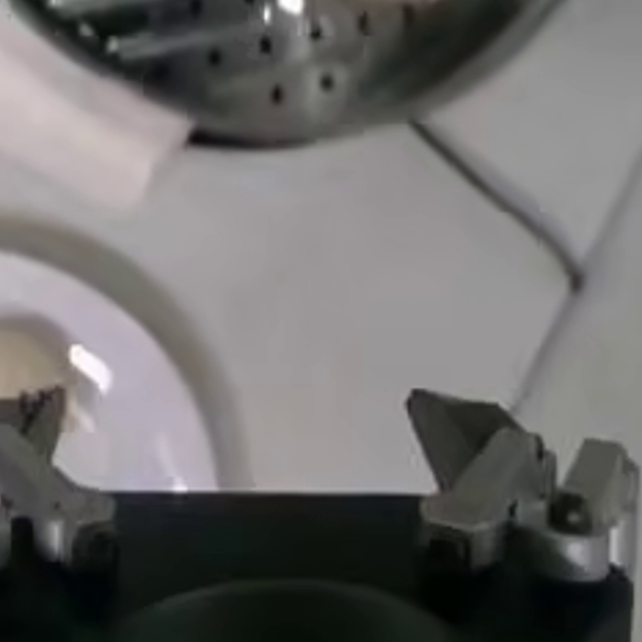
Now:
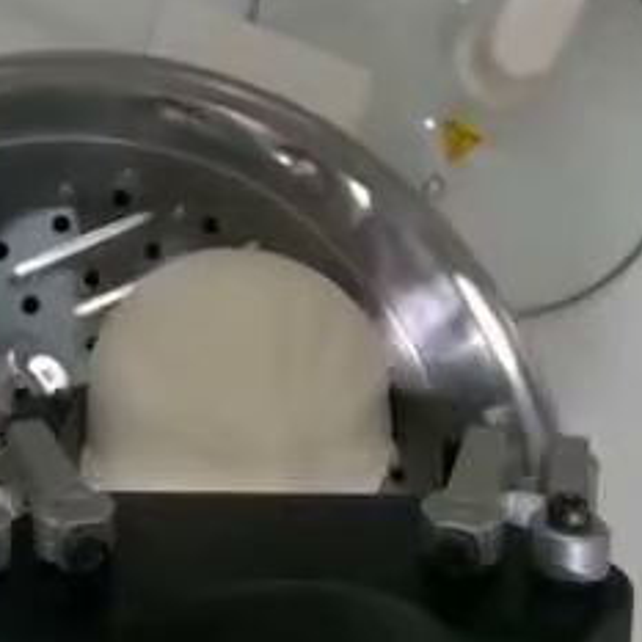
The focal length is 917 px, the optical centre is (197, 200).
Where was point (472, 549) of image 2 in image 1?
on the gripper
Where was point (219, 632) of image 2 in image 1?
on the gripper
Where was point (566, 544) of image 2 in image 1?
on the gripper
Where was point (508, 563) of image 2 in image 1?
on the gripper
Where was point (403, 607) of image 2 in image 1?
on the gripper
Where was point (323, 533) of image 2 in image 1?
on the gripper
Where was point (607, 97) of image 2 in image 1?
out of view
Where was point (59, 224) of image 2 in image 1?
out of view
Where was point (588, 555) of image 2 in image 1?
on the gripper
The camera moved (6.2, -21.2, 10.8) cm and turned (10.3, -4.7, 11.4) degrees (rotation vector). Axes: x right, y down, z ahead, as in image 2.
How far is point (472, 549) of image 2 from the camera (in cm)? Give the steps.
Same point in image 1: it moves with the camera, so can't triangulate
Depth by eye ≈ 14.8 cm
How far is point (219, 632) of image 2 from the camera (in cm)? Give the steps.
Same point in image 1: it moves with the camera, so can't triangulate
Depth by eye ≈ 13.6 cm
